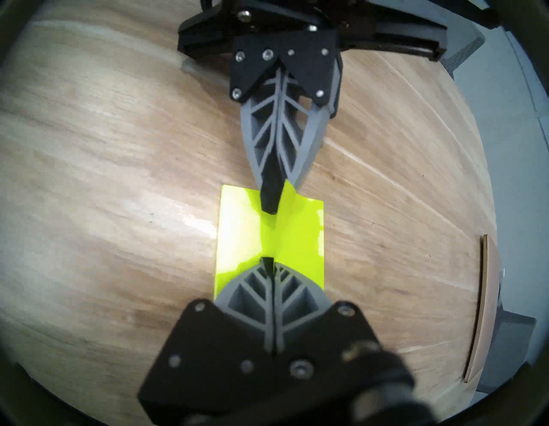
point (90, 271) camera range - 3.5 inches.
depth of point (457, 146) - 14.0 inches.
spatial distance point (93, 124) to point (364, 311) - 9.1 inches.
